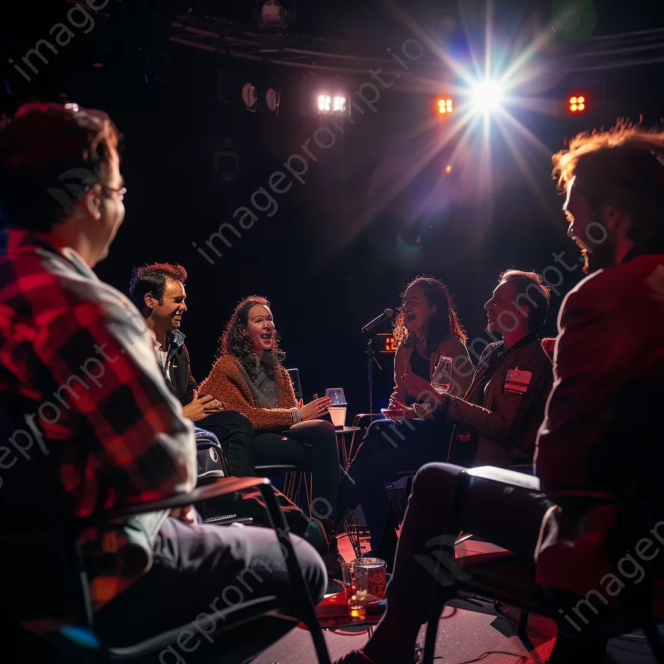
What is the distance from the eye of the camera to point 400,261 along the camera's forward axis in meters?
7.66

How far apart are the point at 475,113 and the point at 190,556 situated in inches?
262

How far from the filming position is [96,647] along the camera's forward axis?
95cm

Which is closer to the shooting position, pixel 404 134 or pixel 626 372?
pixel 626 372

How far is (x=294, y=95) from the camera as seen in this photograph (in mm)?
6391

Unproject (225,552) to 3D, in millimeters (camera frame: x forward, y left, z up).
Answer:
(1154, 219, -452)

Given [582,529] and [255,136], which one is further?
[255,136]

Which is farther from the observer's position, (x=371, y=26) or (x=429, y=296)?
(x=371, y=26)

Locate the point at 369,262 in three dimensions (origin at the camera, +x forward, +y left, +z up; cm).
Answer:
(757, -50, 93)

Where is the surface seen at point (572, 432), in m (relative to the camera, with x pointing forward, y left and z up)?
(1.17, -0.50, -0.21)

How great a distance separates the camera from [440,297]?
3748 millimetres

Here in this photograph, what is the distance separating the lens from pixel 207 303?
6320mm

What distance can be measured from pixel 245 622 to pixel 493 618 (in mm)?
1618

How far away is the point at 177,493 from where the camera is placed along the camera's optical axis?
1.05m

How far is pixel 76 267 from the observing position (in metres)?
1.11

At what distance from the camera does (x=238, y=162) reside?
5789 mm

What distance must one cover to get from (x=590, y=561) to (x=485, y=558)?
0.37 metres

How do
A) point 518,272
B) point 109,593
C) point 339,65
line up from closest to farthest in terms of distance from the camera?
point 109,593 < point 518,272 < point 339,65

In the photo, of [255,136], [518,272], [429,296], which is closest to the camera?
[518,272]

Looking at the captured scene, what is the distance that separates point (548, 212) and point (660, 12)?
8.70ft

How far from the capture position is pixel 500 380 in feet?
8.96

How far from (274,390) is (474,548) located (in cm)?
169

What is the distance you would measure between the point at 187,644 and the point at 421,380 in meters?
2.18
